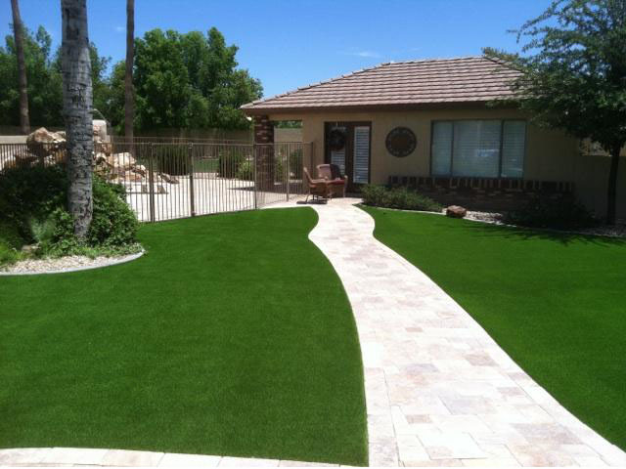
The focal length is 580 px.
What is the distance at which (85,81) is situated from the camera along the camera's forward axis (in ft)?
29.9

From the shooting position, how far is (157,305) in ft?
22.1

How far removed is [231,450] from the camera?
12.0 ft

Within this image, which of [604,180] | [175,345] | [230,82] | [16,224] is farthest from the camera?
[230,82]

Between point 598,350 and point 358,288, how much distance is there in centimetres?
307

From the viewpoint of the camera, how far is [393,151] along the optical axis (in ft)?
57.1

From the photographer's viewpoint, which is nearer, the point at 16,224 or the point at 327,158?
the point at 16,224

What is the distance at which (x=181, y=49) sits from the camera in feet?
161

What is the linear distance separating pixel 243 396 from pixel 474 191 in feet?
42.3

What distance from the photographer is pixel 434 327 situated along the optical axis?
20.1ft

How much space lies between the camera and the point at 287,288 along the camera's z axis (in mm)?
7578

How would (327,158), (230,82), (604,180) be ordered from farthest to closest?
(230,82), (327,158), (604,180)

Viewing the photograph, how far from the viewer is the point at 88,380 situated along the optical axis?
183 inches

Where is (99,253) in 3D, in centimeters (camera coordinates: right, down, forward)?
(-333, 30, 907)

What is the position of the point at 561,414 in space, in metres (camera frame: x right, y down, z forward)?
(1.80, 1.30, 4.20)

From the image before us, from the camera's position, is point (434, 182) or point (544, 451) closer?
point (544, 451)

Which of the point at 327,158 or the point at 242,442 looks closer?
the point at 242,442

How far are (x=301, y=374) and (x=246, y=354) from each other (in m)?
0.67

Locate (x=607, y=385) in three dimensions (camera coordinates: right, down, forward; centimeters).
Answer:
(237, 121, 468)

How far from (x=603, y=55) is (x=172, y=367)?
11.0m

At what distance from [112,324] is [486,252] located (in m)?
6.68

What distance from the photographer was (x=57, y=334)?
5.71 m

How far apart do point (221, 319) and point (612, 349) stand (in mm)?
3875
